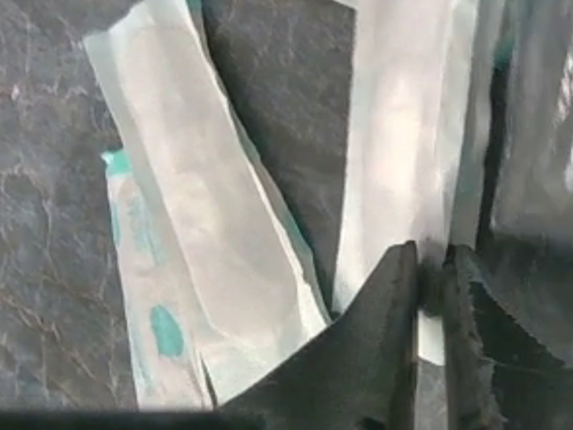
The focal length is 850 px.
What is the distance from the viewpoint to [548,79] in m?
0.14

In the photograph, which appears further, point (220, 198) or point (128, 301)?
point (128, 301)

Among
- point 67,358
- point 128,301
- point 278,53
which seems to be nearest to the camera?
point 278,53

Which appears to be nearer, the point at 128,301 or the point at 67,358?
the point at 128,301

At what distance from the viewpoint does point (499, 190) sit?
148 millimetres

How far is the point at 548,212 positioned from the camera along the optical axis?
14.2cm

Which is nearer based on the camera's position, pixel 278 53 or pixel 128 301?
pixel 278 53

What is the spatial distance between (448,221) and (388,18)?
0.04 m

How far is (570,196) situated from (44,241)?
0.15m

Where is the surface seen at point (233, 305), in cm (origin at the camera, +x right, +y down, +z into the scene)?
(-1.0, 1.9, 18.6)

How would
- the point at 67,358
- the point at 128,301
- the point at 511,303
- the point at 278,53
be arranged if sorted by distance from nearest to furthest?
the point at 511,303
the point at 278,53
the point at 128,301
the point at 67,358

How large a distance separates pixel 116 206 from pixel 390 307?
0.12 metres

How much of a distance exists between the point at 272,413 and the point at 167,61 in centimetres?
12.2

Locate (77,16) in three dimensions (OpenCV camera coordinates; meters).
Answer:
(-0.051, -0.049, 0.219)

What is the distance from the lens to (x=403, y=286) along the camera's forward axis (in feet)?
0.41

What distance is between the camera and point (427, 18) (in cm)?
14.1

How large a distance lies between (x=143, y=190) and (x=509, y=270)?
0.09 m

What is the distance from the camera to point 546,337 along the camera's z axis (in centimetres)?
14.5

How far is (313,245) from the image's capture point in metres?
0.18

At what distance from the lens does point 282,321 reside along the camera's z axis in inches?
7.03

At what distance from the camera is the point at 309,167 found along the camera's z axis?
17.6 cm

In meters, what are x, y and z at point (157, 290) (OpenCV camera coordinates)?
(-0.028, 0.017, 0.203)
